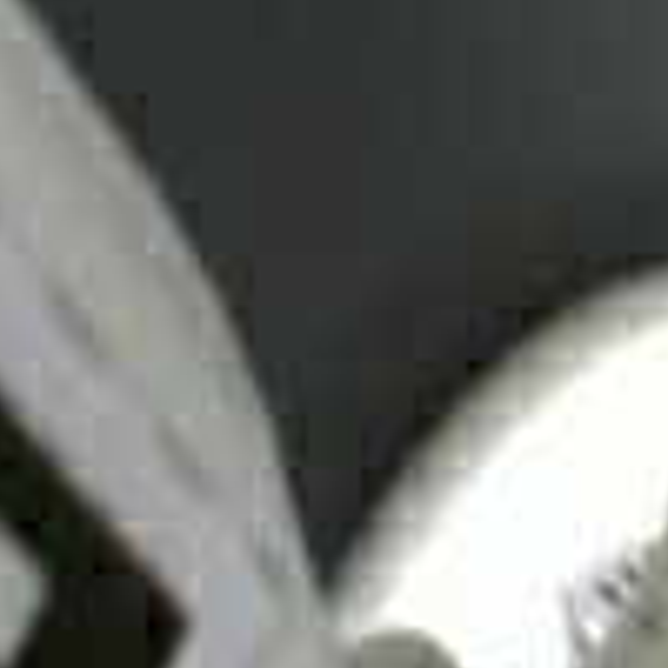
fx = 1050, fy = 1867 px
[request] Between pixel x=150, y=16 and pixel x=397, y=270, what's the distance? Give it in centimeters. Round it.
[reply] Around 5 centimeters
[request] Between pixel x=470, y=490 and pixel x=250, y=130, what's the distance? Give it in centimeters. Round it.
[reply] Around 5 centimeters
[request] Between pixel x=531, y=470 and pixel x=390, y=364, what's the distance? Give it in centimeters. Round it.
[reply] Around 3 centimeters
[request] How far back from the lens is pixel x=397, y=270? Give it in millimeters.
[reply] Around 193 millimeters
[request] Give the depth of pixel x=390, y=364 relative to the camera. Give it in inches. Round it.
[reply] Around 8 inches
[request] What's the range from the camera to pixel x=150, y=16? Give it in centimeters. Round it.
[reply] Around 18 centimeters
